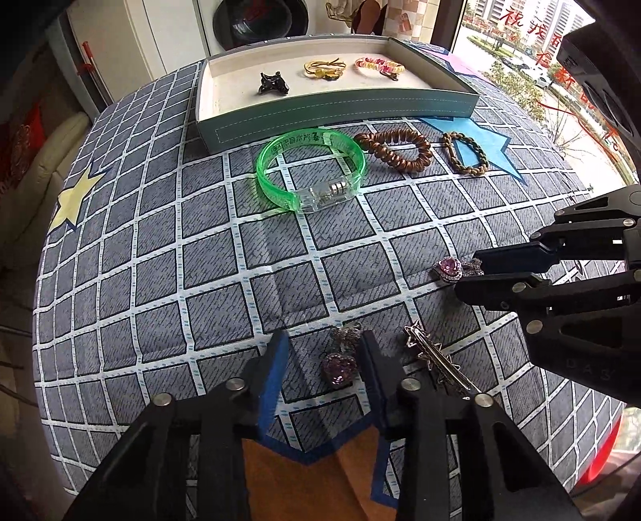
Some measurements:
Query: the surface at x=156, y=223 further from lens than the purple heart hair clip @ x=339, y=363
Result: yes
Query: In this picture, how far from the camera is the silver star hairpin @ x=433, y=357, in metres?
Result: about 0.117 m
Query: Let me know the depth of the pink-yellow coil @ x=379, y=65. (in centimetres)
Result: about 21.0 cm
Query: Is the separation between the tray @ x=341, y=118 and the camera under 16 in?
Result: yes
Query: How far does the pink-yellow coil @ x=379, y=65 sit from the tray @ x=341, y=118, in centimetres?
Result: about 12.4 cm
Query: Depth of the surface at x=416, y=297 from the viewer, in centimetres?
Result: about 13.6 cm
